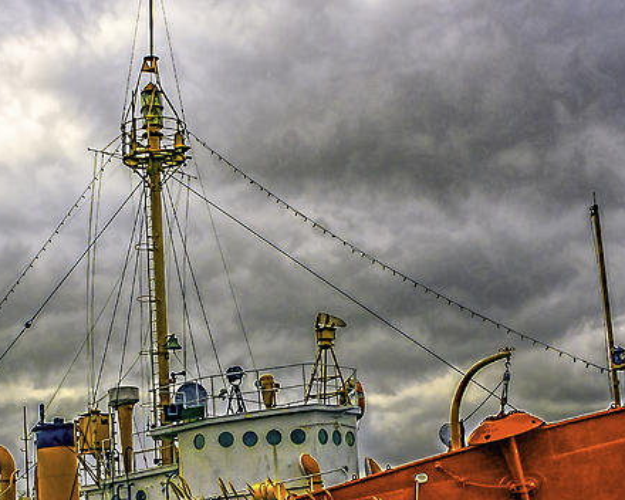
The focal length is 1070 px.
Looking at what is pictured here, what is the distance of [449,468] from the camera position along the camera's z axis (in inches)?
596

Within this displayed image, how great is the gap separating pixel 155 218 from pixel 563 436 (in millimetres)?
12583

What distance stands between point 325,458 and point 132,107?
34.3 ft

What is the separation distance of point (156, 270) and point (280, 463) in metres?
6.95

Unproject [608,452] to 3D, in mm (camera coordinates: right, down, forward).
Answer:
(4109, 2811, 14707)

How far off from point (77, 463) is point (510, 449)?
10.7 metres

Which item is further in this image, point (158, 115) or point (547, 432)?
point (158, 115)

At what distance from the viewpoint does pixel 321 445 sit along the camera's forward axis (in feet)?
62.6

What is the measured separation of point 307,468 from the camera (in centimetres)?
1791

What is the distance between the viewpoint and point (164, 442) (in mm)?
20789

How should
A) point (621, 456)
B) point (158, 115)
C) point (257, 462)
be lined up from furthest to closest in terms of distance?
1. point (158, 115)
2. point (257, 462)
3. point (621, 456)

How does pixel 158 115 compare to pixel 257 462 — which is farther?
pixel 158 115

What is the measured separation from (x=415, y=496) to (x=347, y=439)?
177 inches

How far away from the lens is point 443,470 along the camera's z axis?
15.2m

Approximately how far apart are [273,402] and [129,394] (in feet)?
15.1

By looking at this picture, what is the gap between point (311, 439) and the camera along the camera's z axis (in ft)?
62.3

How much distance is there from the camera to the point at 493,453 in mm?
14977

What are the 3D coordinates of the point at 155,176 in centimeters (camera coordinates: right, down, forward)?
(-362, -166, 2503)

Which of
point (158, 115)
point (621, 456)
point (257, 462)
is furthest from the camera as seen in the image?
point (158, 115)

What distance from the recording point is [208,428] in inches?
762

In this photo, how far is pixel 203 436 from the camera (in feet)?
63.6

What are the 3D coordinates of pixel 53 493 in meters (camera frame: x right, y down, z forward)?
(-5.34, 5.02, 21.78)
